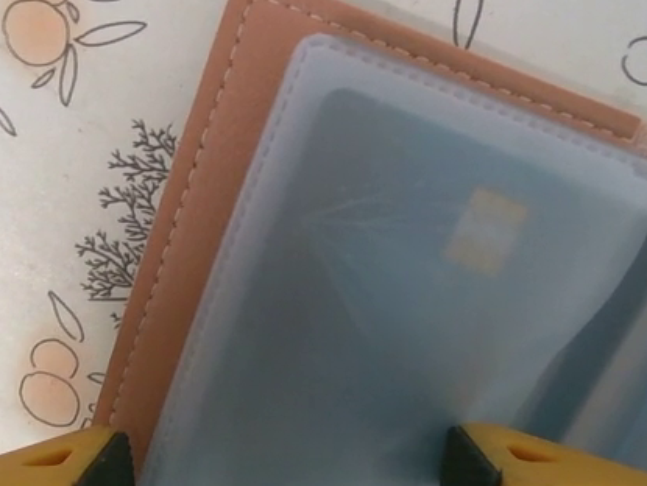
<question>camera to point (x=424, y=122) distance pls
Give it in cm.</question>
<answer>8.1 cm.</answer>
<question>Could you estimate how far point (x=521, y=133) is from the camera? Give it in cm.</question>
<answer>8.2 cm.</answer>
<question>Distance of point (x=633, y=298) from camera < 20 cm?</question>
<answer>Yes.</answer>
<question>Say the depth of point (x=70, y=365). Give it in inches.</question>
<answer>4.0 in.</answer>
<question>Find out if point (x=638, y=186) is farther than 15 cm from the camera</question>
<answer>No.</answer>
